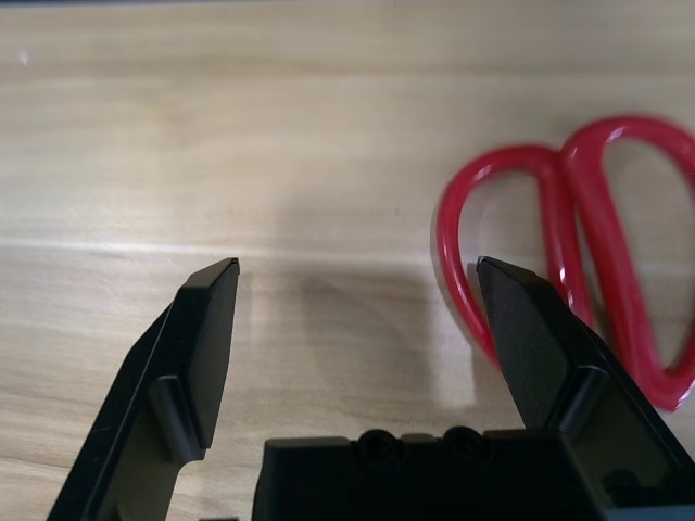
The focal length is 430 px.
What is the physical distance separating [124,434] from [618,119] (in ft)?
0.55

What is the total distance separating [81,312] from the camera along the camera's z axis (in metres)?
0.18

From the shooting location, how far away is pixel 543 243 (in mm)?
151

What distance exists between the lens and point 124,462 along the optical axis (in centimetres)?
6.4

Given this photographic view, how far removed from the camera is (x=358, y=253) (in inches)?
6.43

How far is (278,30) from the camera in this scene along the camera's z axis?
17.6 centimetres

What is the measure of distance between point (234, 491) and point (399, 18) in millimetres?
194

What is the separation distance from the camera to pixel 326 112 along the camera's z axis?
0.17 metres

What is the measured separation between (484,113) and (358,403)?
118 mm

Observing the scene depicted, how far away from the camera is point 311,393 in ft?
0.52

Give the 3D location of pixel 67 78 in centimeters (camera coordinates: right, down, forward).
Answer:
(-12.5, -8.4, 19.2)

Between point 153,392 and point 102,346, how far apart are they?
4.74 inches

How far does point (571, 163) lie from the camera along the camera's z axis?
14.3 cm

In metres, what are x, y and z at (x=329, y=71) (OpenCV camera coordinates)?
(-0.006, -0.078, 0.173)

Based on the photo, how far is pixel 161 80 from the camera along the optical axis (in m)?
0.19

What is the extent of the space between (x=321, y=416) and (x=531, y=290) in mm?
91

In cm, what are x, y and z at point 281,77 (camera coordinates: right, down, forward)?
(-2.6, -7.7, 17.7)

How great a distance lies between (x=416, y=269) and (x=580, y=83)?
0.09 metres
